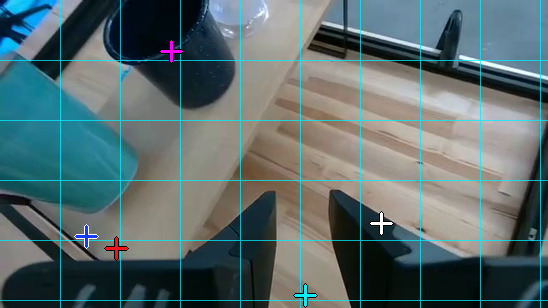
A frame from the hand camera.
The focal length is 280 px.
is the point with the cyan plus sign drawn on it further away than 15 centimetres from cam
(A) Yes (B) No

(A)

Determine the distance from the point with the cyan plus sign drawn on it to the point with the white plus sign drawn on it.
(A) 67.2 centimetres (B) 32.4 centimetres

(B)

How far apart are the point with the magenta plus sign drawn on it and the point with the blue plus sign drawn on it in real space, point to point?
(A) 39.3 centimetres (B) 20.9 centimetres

(B)

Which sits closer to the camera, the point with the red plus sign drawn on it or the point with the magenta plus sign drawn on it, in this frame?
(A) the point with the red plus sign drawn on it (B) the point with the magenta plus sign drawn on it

(B)

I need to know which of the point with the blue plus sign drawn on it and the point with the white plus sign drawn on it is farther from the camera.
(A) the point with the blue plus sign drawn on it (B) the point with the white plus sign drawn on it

(A)

